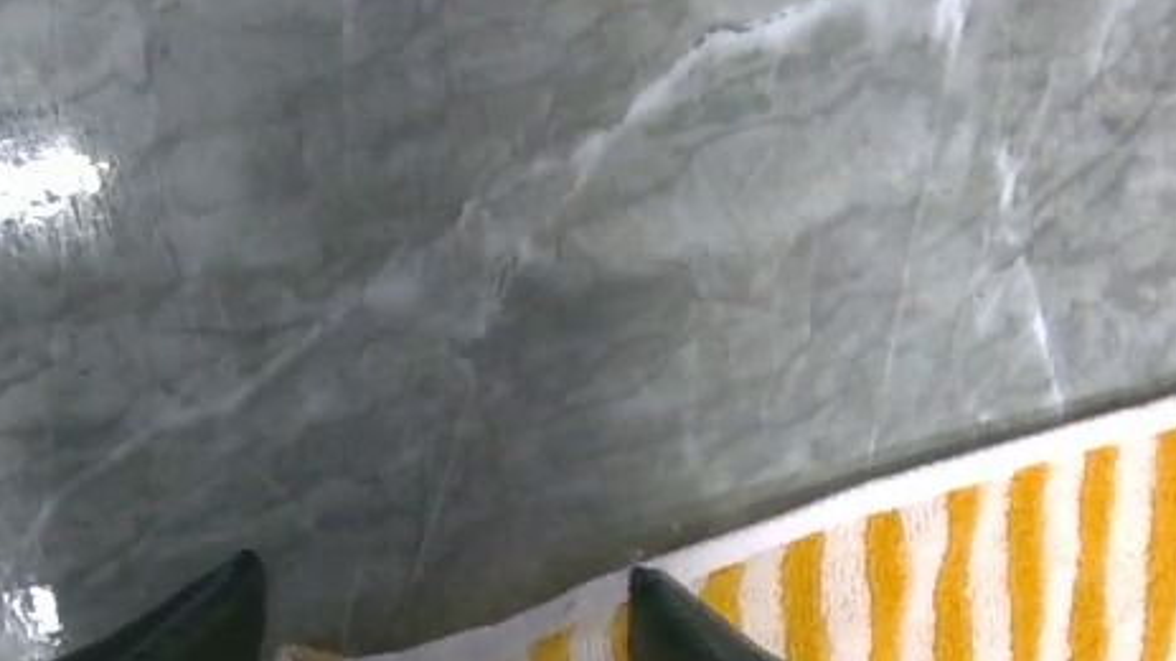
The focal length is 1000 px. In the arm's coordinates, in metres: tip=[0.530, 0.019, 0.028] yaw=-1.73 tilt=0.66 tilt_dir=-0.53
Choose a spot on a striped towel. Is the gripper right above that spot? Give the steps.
Striped towel: at (1057, 601)
Going straight down, the gripper lands at: (426, 559)
Gap right in the picture ≈ 0.126 m
Gap up in the picture ≈ -0.019 m
Picture right, in the arm's axes = (cos(yaw), sin(yaw)) = (cos(-1.73), sin(-1.73)) = (-0.159, -0.987)
Picture up, in the arm's axes = (-sin(yaw), cos(yaw)) = (0.987, -0.159)
Move = gap right · picture right + gap up · picture up = 0.126 · (-0.159, -0.987) + (-0.019) · (0.987, -0.159) = (-0.039, -0.121) m
New position = tip + move = (0.530, 0.019) + (-0.039, -0.121) = (0.491, -0.102) m
Length of the move = √((-0.039)² + (-0.121)²) = 0.127 m
Lined up (within 0.02 m)? 0.127 ≥ 0.02, so no
